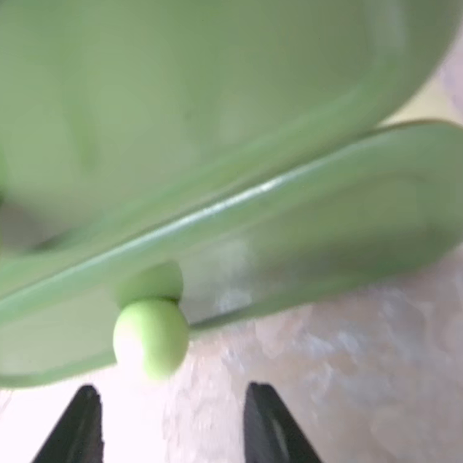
- sensor-to-round green knob at (149, 325) distance (millimetres): 129
- breadth of the round green knob at (149, 325) (millimetres): 24
